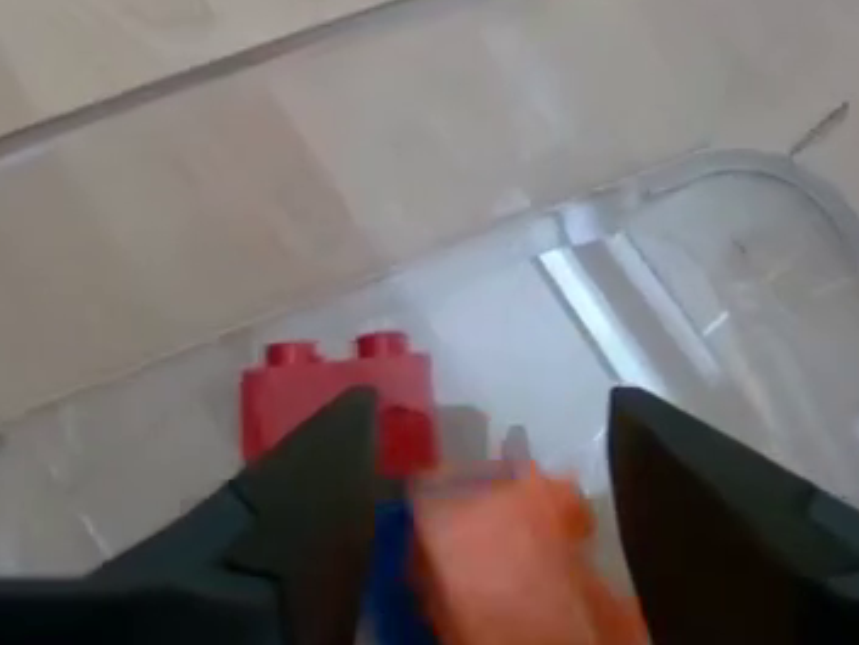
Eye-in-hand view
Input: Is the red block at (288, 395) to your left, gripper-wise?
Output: yes
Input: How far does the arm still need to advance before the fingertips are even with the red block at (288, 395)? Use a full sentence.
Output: Looking down the gripper's axis, the fingertips are behind the red block at (288, 395) by 2.2 cm.
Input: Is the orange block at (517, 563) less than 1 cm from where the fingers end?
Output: no
